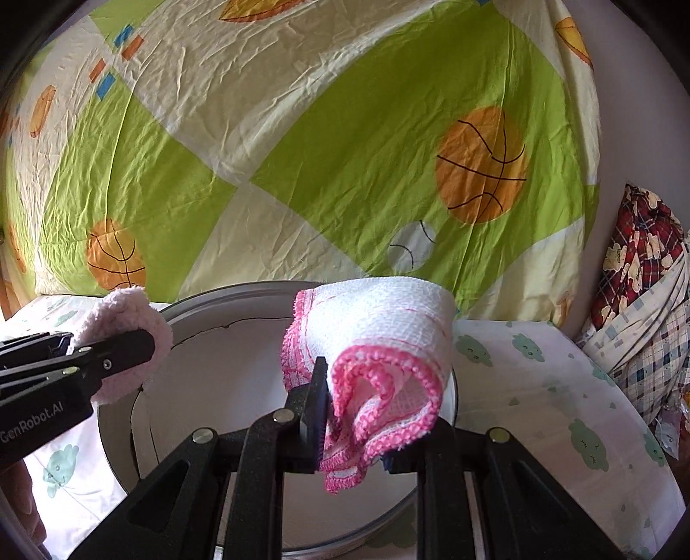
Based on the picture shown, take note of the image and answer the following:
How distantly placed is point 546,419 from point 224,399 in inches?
12.12

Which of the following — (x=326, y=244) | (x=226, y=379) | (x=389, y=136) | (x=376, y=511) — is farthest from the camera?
(x=326, y=244)

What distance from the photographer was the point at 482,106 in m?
0.24

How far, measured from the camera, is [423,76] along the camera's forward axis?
227 mm

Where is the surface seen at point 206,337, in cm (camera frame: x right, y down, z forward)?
(-15.9, 4.5, 26.6)

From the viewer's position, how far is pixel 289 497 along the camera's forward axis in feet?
0.43

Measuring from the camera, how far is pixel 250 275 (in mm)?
351

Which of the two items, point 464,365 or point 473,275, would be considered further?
point 473,275

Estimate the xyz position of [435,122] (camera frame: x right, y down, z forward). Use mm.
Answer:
(106, -211, 258)

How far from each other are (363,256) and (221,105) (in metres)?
0.27

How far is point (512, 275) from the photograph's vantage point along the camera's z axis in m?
0.34

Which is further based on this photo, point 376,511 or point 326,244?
point 326,244

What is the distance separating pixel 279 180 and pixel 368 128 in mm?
123

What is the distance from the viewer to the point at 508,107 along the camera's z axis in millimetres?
232

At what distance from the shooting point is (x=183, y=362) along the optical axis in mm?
228

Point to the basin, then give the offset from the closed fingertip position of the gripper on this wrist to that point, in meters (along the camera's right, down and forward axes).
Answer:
(207, 374), offset (-0.140, 0.041, 0.097)

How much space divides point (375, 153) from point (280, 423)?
30.0 centimetres

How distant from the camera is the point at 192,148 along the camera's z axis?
0.795 feet
